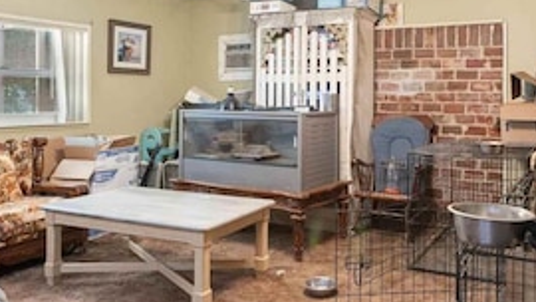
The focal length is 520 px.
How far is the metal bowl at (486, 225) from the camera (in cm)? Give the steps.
Endpoints: (449, 213), (535, 217)
Actual span ≈ 18.5 cm
Span in the image = √((535 - 449)² + (217 - 213)²) = 86 px
Depth = focal length · actual span / span in the image = 520 · 18.5 / 86 = 111.9 cm
